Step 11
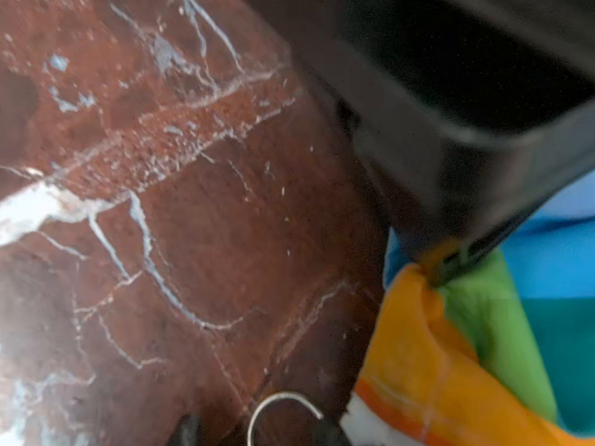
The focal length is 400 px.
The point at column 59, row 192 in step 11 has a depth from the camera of 100 millimetres.
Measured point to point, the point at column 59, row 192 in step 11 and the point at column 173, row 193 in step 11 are 30 millimetres apart.
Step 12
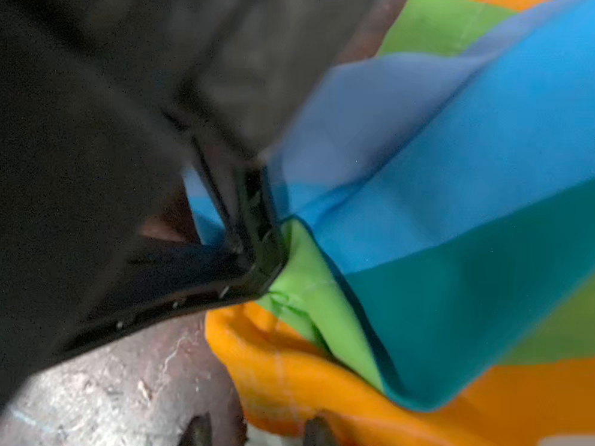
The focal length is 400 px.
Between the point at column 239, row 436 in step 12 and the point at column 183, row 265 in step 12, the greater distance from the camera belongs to the point at column 239, row 436 in step 12.
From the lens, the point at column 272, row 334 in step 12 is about 111 millimetres away.
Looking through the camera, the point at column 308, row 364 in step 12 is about 106 millimetres away.
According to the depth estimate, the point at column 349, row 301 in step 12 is 108 millimetres from the camera.
